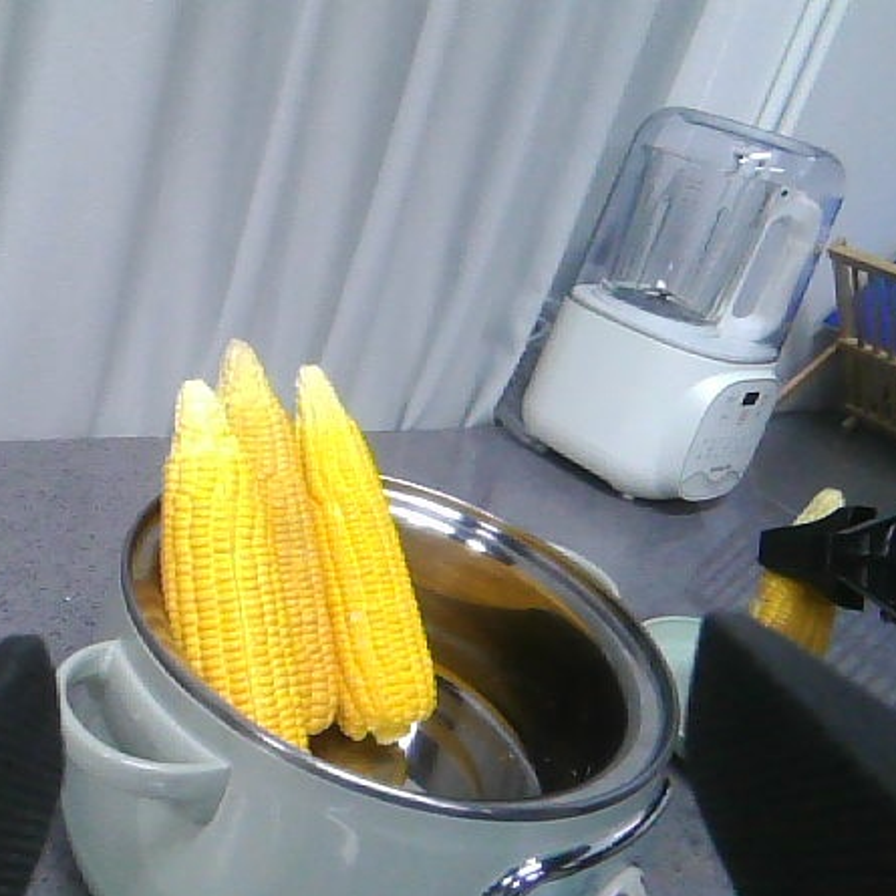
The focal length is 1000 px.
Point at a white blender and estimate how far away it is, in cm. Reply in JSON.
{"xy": [651, 391], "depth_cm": 92.8}
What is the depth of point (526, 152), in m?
0.903
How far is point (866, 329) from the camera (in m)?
1.389
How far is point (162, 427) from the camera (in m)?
0.820
